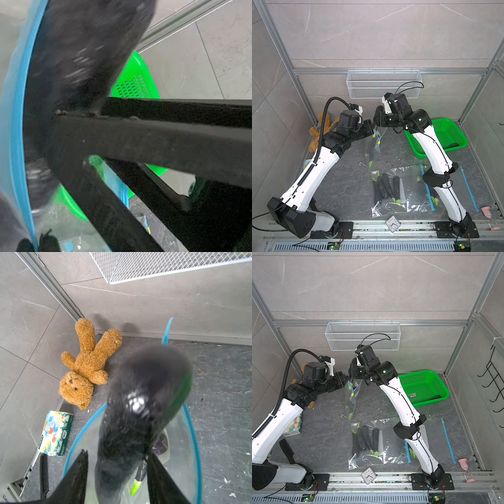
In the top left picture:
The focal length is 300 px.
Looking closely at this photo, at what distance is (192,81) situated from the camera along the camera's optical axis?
2.826 feet

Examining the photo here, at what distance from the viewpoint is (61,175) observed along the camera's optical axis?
0.323ft

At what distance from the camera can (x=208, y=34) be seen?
0.835 meters

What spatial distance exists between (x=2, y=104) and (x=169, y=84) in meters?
0.827

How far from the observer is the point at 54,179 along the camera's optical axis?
10.7 centimetres

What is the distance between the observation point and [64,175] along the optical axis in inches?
3.87

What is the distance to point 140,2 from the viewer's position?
0.103 metres

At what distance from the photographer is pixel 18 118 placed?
0.291ft

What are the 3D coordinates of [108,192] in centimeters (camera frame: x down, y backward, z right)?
(1.9, -9.6, -0.7)

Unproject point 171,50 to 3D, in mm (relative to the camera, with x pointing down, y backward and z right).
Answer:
(-203, -893, 117)

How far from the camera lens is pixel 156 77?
917 mm

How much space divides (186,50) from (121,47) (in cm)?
79.6

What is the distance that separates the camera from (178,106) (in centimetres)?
11.8

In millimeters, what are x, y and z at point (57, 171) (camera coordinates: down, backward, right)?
(14, -99, -23)
